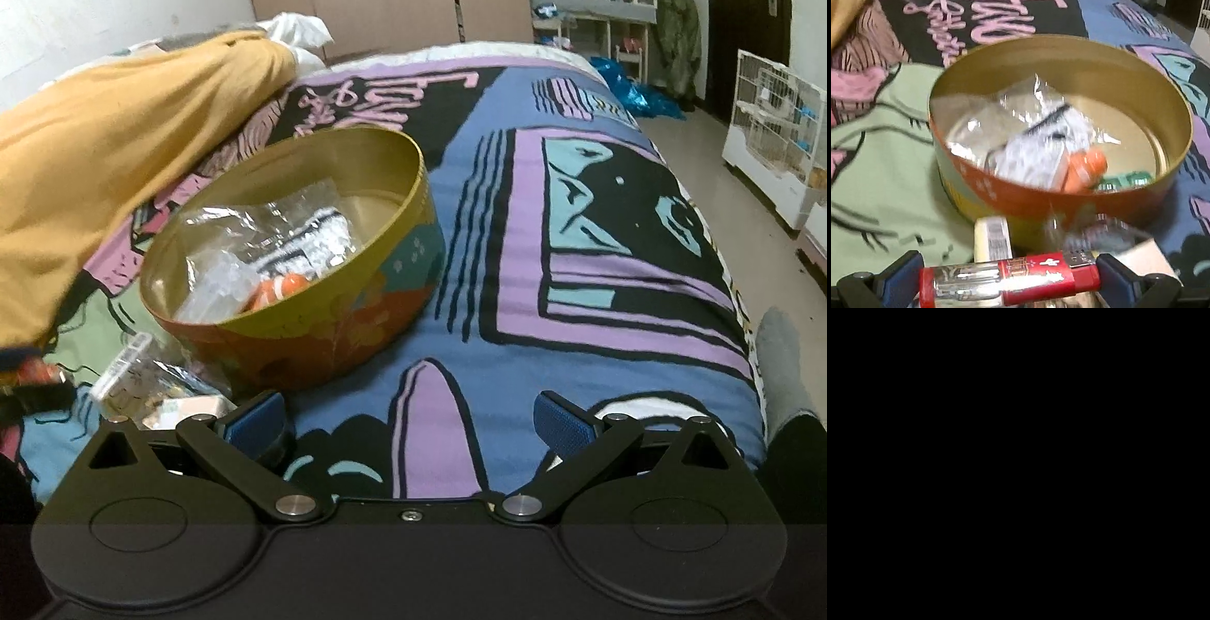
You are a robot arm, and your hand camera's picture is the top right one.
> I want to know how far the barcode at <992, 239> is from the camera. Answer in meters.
It's 0.224 m away.
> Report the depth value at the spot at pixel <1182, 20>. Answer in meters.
2.427 m.
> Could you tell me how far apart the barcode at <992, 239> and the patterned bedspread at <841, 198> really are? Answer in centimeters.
I get 18.3 cm.
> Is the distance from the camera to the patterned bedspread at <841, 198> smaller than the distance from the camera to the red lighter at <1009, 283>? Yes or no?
no
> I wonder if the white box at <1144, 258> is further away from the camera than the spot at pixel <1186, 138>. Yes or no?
no
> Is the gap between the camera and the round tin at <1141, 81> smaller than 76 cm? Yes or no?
yes
